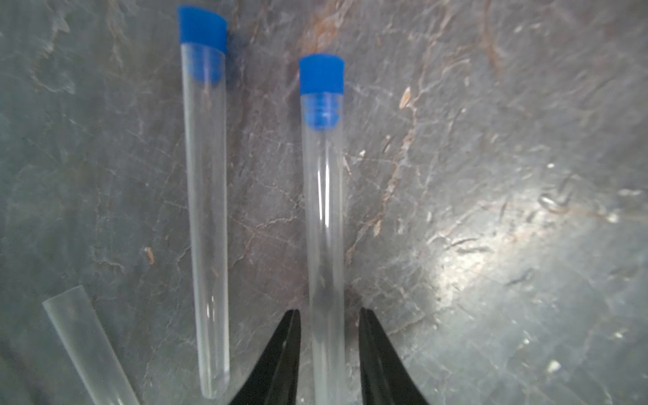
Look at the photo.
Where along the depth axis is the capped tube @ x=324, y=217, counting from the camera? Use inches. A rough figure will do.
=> 4
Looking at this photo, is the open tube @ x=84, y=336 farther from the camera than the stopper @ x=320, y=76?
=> yes
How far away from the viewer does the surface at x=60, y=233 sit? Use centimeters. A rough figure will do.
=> 13
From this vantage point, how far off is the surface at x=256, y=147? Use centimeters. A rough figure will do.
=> 10
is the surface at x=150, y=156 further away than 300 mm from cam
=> no
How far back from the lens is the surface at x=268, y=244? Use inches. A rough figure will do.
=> 4
